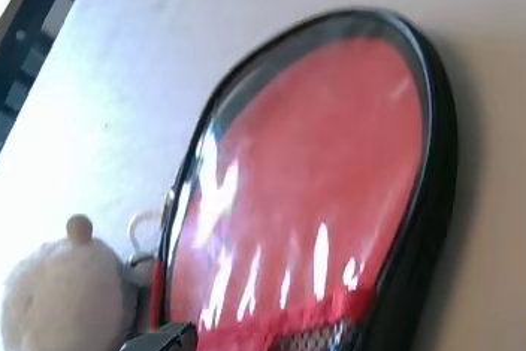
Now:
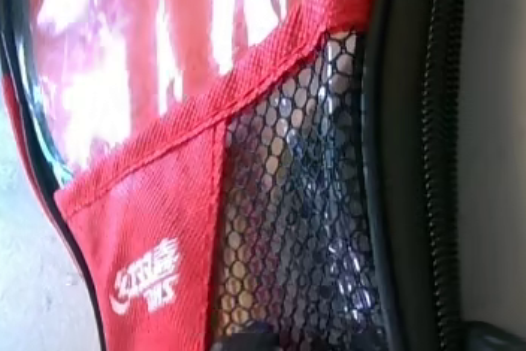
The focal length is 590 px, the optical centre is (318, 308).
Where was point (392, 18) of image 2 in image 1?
moved
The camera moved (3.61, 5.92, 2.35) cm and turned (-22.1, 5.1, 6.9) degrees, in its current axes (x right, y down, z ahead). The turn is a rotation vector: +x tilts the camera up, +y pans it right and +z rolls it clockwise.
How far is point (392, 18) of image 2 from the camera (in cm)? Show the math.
Match in image 1: it moved, so can't triangulate
Depth ≈ 11.1 cm
